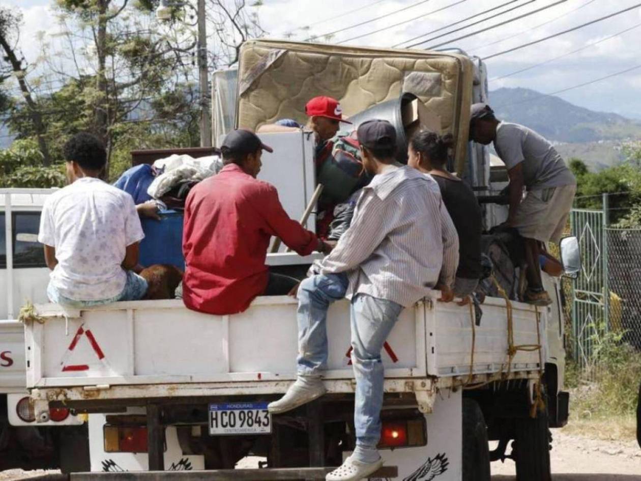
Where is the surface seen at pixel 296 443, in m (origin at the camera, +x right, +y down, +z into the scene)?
(-0.13, 1.08, 11.98)

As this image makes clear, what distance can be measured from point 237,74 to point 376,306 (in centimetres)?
769

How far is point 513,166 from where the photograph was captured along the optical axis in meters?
15.0

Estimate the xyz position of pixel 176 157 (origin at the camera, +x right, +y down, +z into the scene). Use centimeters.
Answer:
(-87, -50, 1356)

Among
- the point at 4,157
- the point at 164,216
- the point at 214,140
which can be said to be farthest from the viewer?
the point at 4,157

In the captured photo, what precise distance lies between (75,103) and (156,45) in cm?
518

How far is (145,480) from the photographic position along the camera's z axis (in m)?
11.0

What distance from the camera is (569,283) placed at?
2890 cm

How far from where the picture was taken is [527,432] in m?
16.3

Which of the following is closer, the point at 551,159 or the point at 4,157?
the point at 551,159

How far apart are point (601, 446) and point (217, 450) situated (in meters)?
9.56

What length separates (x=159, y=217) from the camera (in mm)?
12769

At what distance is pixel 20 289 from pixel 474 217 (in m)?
5.40

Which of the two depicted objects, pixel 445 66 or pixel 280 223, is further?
pixel 445 66

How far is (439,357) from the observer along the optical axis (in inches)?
414

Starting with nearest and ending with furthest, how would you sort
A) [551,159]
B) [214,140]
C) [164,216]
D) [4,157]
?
[164,216] → [551,159] → [214,140] → [4,157]

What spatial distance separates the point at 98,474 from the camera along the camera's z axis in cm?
1110

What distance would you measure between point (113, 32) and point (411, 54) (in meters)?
32.1

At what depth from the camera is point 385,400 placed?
1076cm

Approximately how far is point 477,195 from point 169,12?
23754 millimetres

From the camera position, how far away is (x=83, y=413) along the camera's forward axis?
11844 mm

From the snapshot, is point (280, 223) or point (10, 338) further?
point (10, 338)

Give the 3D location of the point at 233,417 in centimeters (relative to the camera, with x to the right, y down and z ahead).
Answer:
(-42, 86, 1100)
